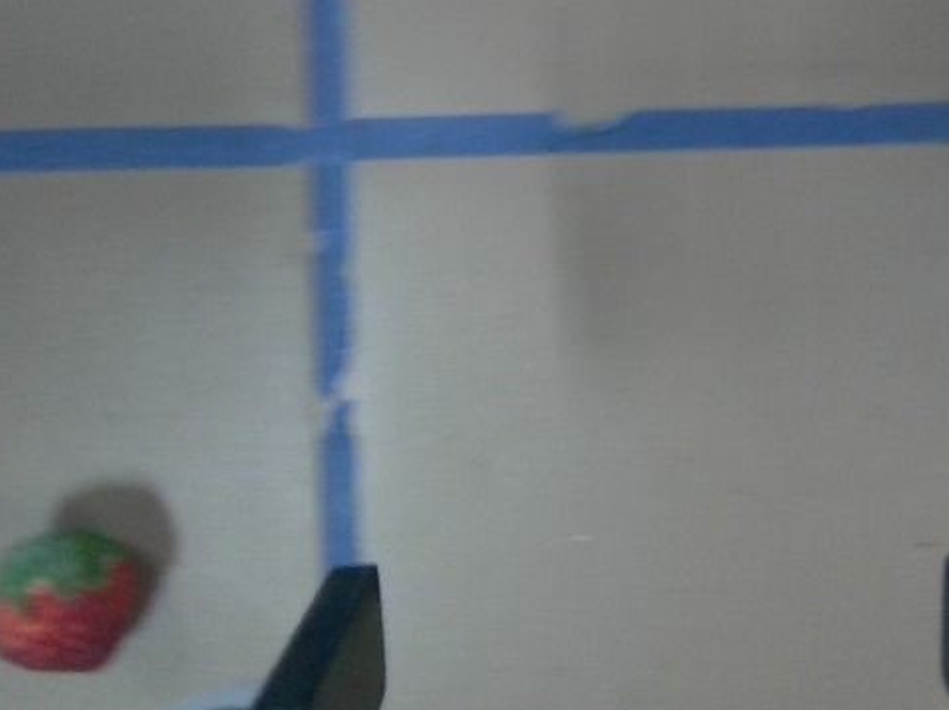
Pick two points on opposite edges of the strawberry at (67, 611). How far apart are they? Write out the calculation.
True span ≈ 3.0 cm
Edge pixels: (67, 532), (67, 669)
Apparent span = 669 − 532 = 137 px
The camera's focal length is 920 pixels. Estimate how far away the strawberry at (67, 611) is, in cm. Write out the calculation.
Depth = focal length × true span / apparent span = 920 × 3.0 / 137 = 20.1 cm
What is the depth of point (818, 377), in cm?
22.9
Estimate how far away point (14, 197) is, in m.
0.22
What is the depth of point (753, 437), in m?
0.23
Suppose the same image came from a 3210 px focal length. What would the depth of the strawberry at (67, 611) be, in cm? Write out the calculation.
Depth = focal length × true span / apparent span = 3210 × 3.0 / 137 = 70.3 cm
